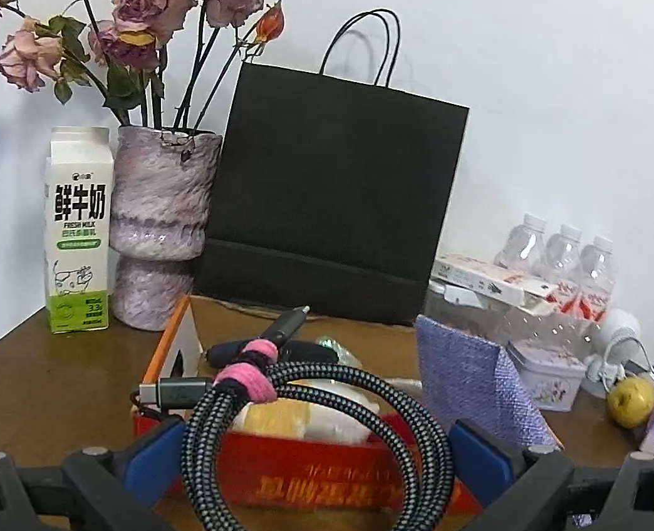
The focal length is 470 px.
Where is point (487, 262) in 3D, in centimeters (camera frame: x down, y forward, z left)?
(-0.7, 64.8, -23.1)

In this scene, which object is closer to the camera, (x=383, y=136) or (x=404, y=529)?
(x=404, y=529)

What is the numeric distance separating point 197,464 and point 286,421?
0.756ft

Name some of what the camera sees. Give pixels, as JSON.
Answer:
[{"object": "coiled braided cable", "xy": [315, 457]}]

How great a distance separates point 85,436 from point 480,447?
33.7 centimetres

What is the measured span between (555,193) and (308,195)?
0.37 metres

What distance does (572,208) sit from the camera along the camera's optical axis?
24.63 inches

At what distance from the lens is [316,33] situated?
568 millimetres

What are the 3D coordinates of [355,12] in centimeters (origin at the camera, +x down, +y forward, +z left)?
(-34.0, 56.0, -3.8)

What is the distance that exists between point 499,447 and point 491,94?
58.0cm

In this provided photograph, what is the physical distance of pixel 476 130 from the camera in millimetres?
600

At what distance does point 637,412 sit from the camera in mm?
497

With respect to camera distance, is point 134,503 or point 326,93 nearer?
point 134,503

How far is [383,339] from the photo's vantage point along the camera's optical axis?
1.732 ft

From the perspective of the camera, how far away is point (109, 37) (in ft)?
1.21

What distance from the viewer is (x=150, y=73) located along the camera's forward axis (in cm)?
43.5

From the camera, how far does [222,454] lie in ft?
0.94

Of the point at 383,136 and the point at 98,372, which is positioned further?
the point at 383,136
